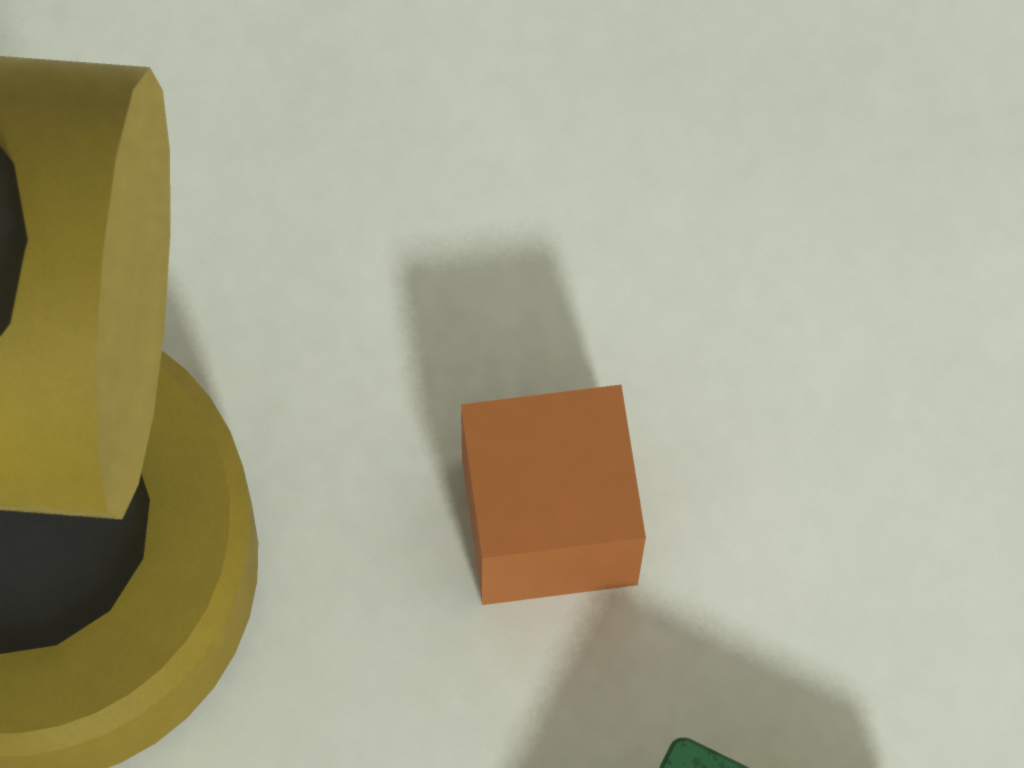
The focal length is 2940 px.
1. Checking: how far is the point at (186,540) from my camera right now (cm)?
64.0 centimetres
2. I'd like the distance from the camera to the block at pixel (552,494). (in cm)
64.3 centimetres
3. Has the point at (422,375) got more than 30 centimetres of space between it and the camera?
Yes
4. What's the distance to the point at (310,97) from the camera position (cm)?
71.6 centimetres
